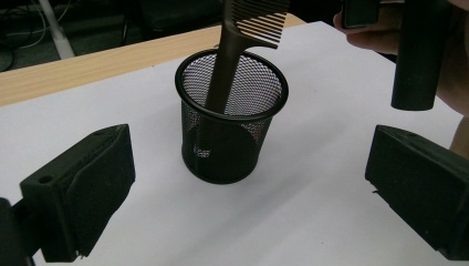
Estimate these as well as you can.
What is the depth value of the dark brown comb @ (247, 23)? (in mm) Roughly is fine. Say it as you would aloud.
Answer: One hundred eighty-one millimetres
